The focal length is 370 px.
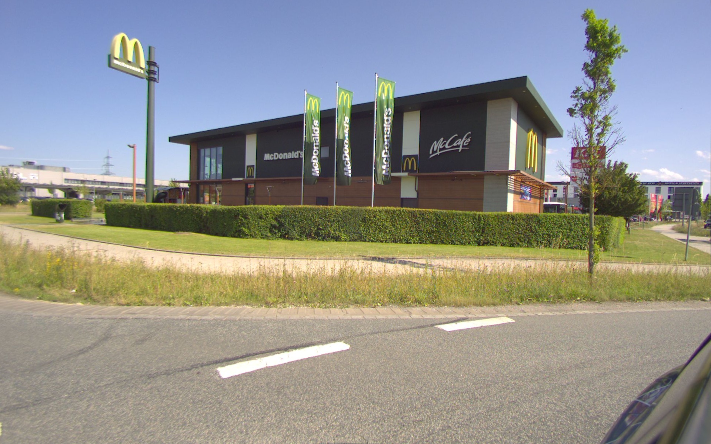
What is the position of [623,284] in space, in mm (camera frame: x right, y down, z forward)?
(5883, 1379, 7919)

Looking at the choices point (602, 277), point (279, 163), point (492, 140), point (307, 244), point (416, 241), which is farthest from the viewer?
point (279, 163)

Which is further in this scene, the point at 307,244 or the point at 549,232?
the point at 549,232

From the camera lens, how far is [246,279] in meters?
7.89

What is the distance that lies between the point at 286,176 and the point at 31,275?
2830 centimetres

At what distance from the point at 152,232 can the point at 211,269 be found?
12375mm

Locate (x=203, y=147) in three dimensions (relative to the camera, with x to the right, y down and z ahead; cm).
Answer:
(-1753, -813, 4387)

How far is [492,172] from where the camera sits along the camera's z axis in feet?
76.8

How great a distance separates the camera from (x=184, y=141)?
45469 mm

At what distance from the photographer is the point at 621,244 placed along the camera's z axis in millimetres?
20083

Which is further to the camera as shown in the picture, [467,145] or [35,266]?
[467,145]

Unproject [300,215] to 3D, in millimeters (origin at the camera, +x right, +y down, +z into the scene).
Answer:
(-2264, -99, 16740)

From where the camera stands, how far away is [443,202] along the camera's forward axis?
2605cm

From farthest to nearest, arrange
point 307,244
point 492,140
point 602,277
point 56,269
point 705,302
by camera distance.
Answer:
1. point 492,140
2. point 307,244
3. point 602,277
4. point 56,269
5. point 705,302

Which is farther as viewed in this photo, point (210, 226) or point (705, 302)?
point (210, 226)

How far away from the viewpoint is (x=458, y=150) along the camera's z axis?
999 inches

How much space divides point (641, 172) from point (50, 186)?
102 metres

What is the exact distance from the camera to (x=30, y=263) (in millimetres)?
8426

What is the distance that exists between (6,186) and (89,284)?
5813 cm

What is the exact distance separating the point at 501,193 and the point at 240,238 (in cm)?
1656

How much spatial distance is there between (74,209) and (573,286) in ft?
119

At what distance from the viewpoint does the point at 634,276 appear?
8.45 m

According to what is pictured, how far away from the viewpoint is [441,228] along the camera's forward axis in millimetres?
17223
